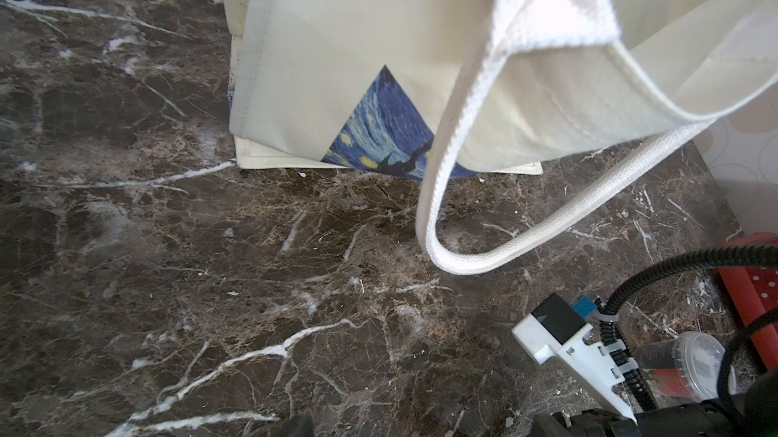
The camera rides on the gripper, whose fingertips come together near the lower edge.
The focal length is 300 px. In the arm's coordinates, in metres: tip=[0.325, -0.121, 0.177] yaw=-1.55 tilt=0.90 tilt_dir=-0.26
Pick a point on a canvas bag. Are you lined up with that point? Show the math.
Canvas bag: at (621, 69)
Where the gripper would land if lowered straight down: (353, 407)
Gap right in the picture ~ 0.037 m
Gap up in the picture ~ 0.088 m
Picture right, in the arm's axes = (cos(yaw), sin(yaw)) = (cos(-1.55), sin(-1.55)) = (0.021, -1.000)
Picture up, in the arm's axes = (-sin(yaw), cos(yaw)) = (1.000, 0.021)
Move = gap right * picture right + gap up * picture up = 0.037 * (0.021, -1.000) + 0.088 * (1.000, 0.021) = (0.089, -0.035) m
Target = tip + move = (0.325, -0.121) + (0.089, -0.035) = (0.414, -0.156) m
Length of the move = sqrt(0.089**2 + (-0.035)**2) = 0.096 m
Lined up (within 0.02 m)? 0.096 >= 0.02, so no
